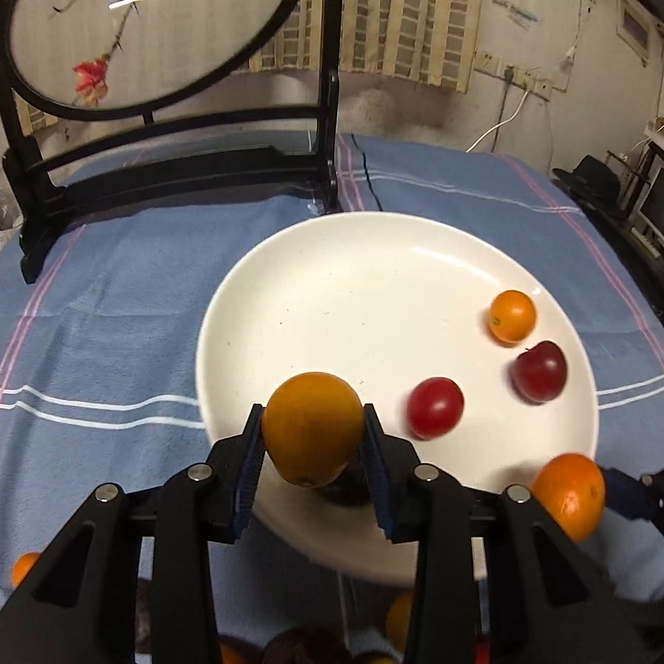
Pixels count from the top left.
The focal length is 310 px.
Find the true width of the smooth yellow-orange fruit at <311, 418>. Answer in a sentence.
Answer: The breadth of the smooth yellow-orange fruit at <311, 418> is about 33 millimetres.
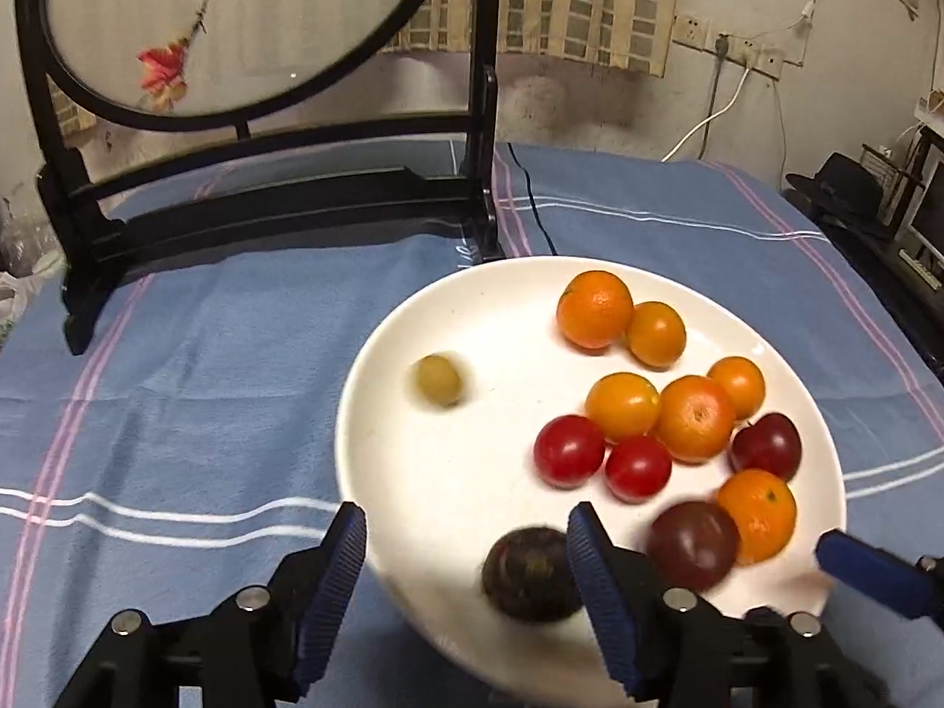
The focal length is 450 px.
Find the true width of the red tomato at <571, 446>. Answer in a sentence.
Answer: The breadth of the red tomato at <571, 446> is about 32 millimetres.
